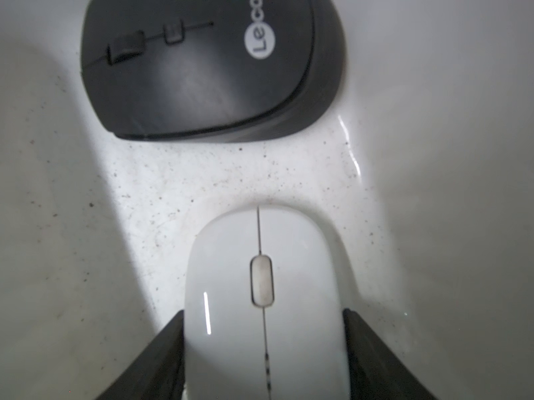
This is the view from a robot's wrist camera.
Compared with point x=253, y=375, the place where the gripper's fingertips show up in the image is higher.
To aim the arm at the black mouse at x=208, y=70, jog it 2 cm to the left and 9 cm up.
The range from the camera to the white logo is 7 cm.
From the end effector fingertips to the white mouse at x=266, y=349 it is 2 cm.
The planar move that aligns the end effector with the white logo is 0 cm to the left and 10 cm up.
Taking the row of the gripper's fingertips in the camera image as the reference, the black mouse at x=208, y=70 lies above it.
